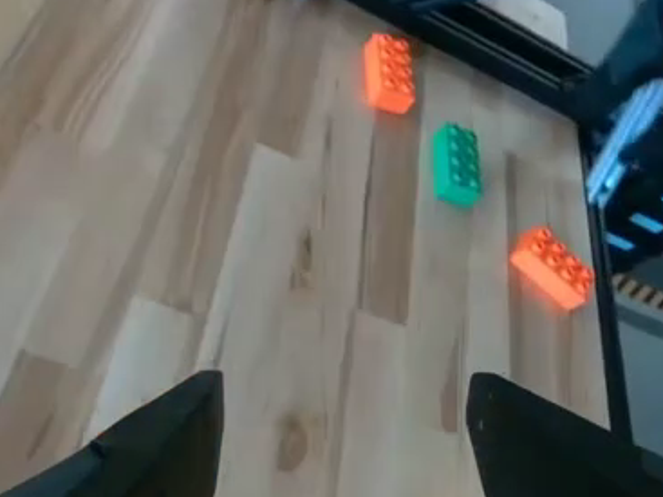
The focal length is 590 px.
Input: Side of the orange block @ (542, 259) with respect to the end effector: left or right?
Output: To bring the tool in line with the orange block @ (542, 259), nudge it right.
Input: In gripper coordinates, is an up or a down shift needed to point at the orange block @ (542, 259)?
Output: To aim directly at the orange block @ (542, 259), the end effector must shift, in its own frame, down.
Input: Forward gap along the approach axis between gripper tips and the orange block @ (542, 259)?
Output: To be level with the orange block @ (542, 259), the gripper must still advance 347 mm.
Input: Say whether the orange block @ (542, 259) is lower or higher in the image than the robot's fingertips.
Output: In the image, the orange block @ (542, 259) appears higher than the robot's fingertips.
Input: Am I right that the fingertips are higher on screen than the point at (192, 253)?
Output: No.
